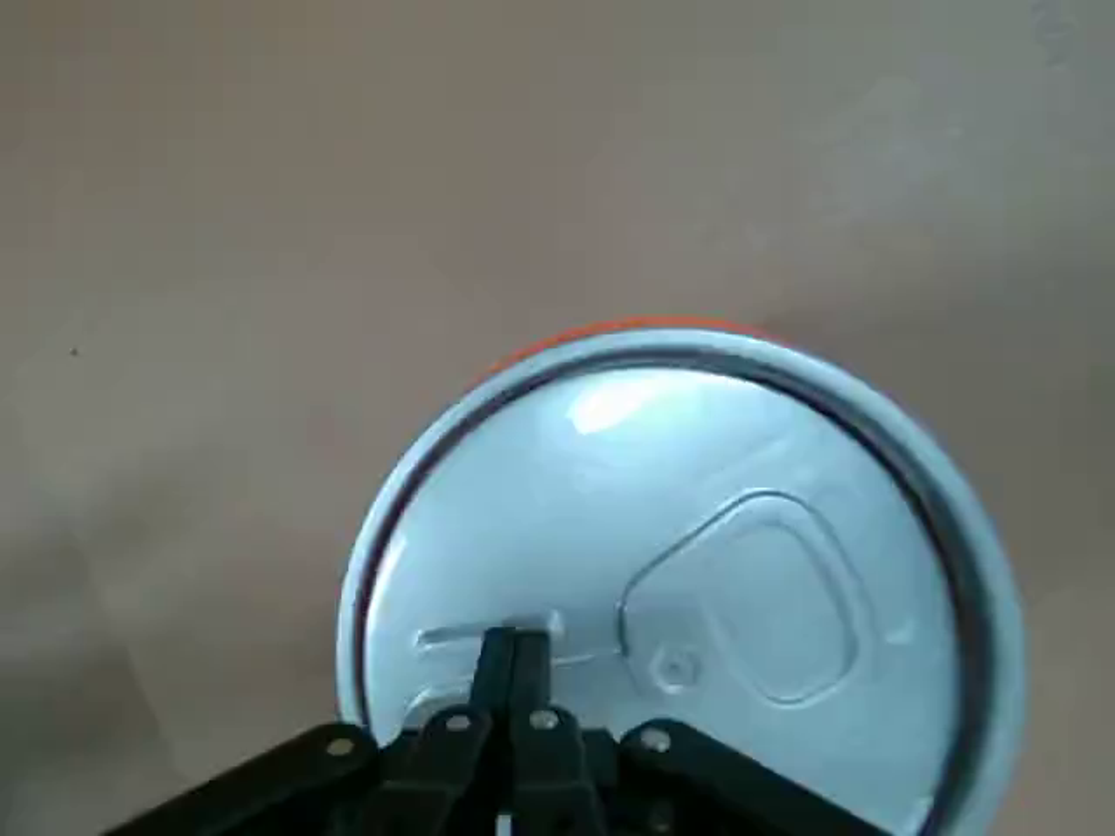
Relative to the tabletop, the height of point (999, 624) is twenty-one centimetres.
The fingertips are twenty-one centimetres off the tabletop.
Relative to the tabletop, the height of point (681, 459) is twenty-one centimetres.
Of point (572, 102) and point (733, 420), point (572, 102) is lower.
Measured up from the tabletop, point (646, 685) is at twenty-one centimetres.
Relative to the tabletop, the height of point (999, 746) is twenty-one centimetres.
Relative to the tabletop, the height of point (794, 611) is twenty-one centimetres.
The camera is thirty-seven centimetres above the tabletop.
